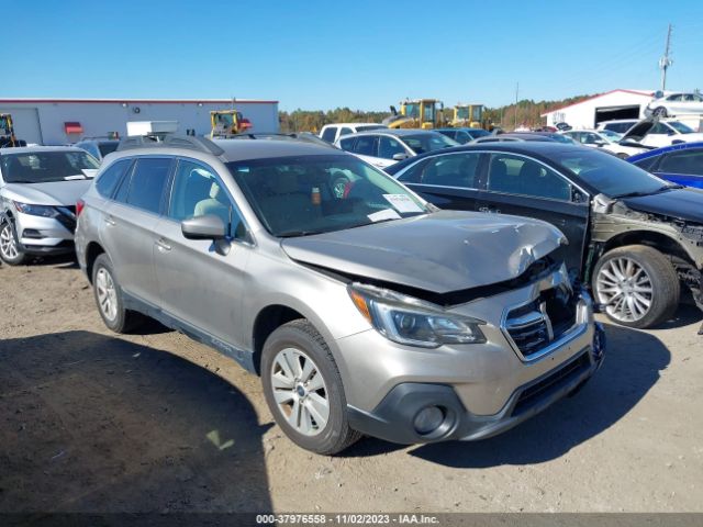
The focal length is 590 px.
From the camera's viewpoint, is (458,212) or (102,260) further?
(102,260)

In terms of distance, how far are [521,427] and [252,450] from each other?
1.67 meters

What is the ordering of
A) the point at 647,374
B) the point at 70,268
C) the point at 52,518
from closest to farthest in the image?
1. the point at 52,518
2. the point at 647,374
3. the point at 70,268

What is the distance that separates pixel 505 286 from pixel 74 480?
261cm

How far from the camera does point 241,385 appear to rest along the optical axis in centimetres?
436

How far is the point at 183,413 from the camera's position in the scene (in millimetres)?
4008

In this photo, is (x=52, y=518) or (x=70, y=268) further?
(x=70, y=268)

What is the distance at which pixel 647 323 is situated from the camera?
202 inches

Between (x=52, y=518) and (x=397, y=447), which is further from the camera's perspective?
(x=397, y=447)

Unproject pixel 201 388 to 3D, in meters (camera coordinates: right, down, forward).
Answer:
(-1.12, 0.93, 4.38)

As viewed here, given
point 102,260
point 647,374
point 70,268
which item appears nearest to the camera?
point 647,374

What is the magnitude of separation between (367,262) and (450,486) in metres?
1.27

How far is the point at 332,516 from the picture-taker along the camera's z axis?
293cm

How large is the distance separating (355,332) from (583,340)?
1413 millimetres

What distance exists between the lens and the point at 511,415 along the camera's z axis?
3.00 metres

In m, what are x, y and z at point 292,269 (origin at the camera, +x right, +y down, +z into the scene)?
(-0.33, 0.03, 3.33)

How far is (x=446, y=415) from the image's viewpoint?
2.96 metres

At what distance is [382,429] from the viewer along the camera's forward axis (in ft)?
9.67

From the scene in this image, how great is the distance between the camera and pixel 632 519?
281 centimetres

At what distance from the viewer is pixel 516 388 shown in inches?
118

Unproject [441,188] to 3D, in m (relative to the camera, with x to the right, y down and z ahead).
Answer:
(1.02, -0.86, 6.71)

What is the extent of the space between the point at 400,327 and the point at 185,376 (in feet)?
7.75

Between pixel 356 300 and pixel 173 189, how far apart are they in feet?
7.01
